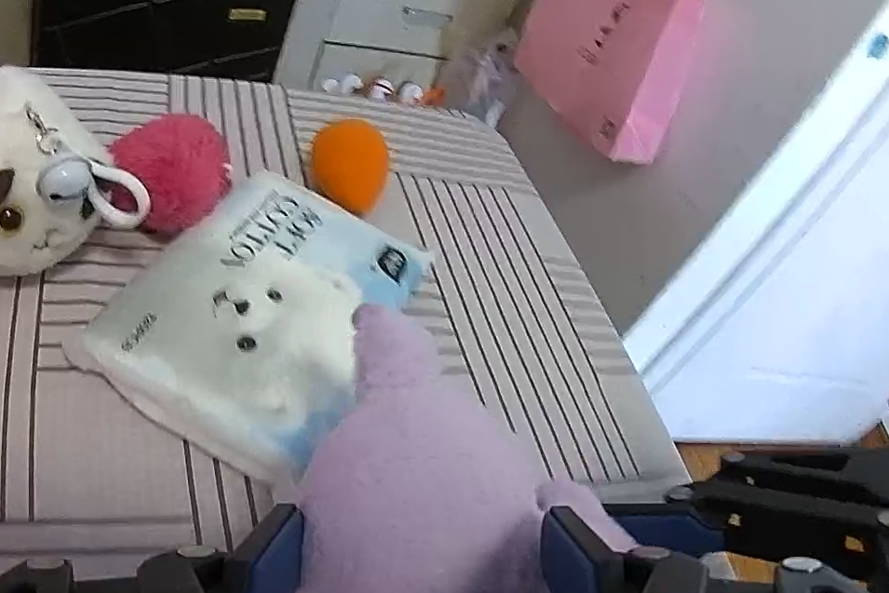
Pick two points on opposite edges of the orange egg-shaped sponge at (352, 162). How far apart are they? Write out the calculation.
Physical size ≈ 4.0 cm
Edge pixels: (314, 138), (385, 183)
Apparent size = sqrt((385 - 314)^2 + (183 - 138)^2) = 84 px
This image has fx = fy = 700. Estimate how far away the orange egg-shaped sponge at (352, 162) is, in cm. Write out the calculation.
Distance from the camera = focal length * physical size / apparent size = 700 * 4.0 / 84 = 33.3 cm
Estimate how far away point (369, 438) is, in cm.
15.8
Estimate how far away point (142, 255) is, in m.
0.267
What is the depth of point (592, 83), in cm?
87.6
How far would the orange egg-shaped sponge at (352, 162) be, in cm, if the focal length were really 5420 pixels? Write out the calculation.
Distance from the camera = focal length * physical size / apparent size = 5420 * 4.0 / 84 = 258.1 cm
